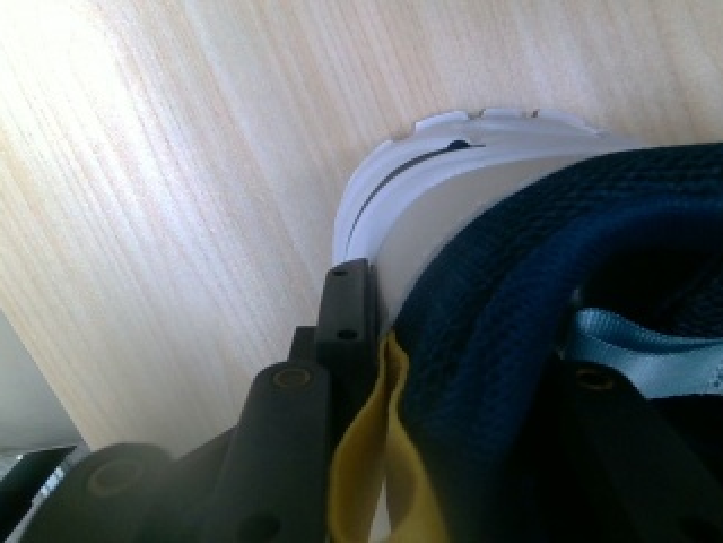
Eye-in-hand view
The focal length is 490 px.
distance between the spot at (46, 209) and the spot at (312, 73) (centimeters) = 9.7
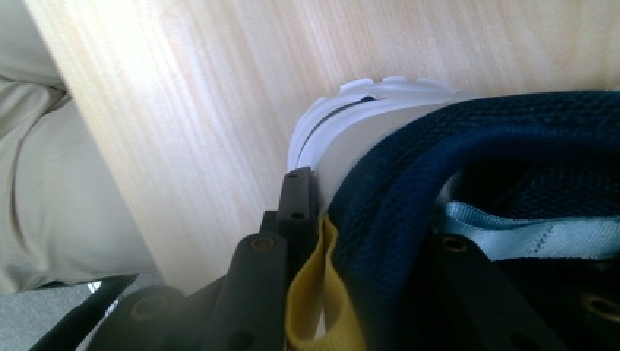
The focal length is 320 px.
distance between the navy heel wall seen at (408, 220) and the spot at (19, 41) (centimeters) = 39.9
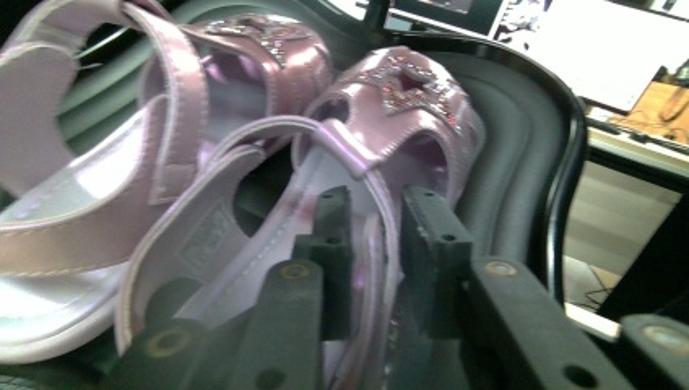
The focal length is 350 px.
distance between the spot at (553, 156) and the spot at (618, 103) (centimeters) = 146.7
